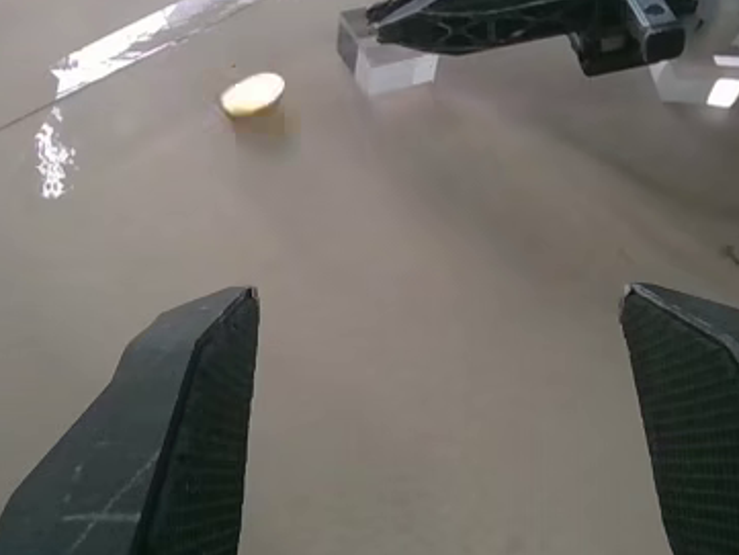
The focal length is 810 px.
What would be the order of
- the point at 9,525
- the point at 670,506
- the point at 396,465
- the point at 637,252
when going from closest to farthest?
the point at 9,525
the point at 670,506
the point at 396,465
the point at 637,252

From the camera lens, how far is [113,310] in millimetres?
234

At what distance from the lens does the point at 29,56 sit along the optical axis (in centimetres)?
29.5

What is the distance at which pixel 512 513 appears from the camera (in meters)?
0.21

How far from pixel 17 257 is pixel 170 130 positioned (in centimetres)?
7.0

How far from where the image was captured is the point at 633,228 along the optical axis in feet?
0.91

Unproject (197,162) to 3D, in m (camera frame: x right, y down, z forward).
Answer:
(-0.059, -0.039, 0.272)

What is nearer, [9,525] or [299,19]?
[9,525]

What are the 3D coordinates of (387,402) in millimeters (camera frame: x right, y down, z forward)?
(5, 35, 225)

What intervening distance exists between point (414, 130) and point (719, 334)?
0.733 ft

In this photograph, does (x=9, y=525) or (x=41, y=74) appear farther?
(x=41, y=74)

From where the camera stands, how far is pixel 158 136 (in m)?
0.28

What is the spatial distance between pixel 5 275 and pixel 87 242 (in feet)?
0.08

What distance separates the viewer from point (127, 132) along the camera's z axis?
277 millimetres

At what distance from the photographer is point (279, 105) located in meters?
0.29

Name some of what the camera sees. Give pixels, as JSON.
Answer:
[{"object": "small clear plastic holder", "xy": [394, 68]}]

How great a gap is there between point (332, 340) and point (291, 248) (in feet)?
0.12

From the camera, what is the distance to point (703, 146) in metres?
0.30
